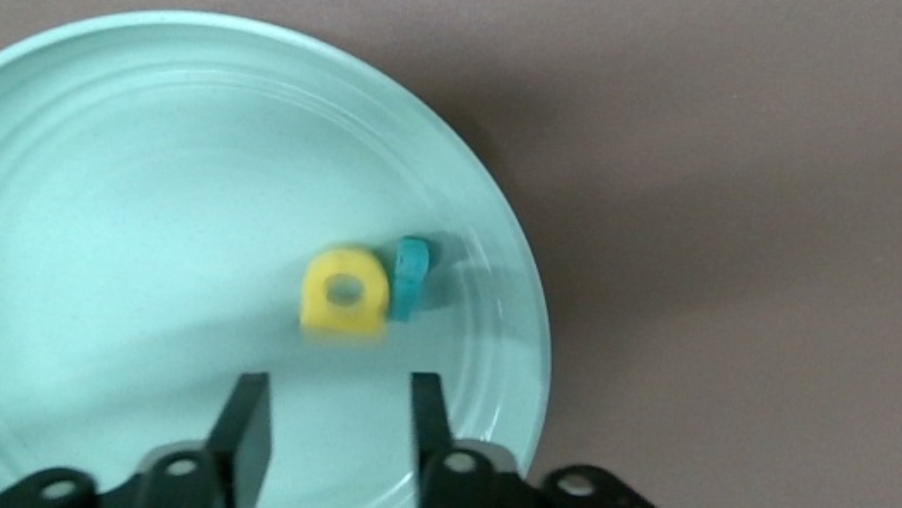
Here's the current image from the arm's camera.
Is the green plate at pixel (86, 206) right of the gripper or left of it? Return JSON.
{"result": "left"}

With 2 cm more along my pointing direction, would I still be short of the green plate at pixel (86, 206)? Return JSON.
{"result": true}

